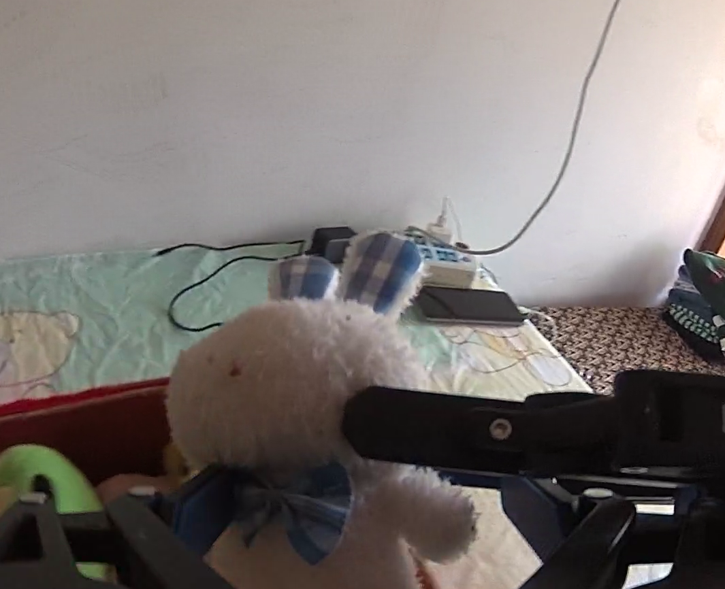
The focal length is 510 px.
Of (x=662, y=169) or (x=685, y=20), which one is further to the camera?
(x=662, y=169)

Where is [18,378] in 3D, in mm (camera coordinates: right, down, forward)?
(-340, 73, 412)

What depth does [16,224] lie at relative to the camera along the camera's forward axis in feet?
1.808

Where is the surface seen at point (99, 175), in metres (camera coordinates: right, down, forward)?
(-0.335, -0.159, 0.575)

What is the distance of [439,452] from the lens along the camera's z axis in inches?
4.00

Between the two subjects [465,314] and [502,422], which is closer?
[502,422]

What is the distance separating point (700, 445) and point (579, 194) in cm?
98.8

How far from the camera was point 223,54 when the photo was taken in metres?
0.562

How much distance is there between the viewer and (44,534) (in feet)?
0.229

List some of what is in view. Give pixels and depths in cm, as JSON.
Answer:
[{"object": "blue bow", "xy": [315, 513], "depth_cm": 11.3}]

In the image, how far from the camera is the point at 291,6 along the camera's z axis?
55.9cm

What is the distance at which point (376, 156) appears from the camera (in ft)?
2.410

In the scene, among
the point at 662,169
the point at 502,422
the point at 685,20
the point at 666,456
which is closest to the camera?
the point at 666,456

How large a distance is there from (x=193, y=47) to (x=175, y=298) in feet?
1.004

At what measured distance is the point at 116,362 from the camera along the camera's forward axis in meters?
0.467

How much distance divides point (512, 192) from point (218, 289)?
55.0 cm

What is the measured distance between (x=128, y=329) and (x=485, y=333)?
444mm

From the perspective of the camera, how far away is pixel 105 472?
0.287 meters
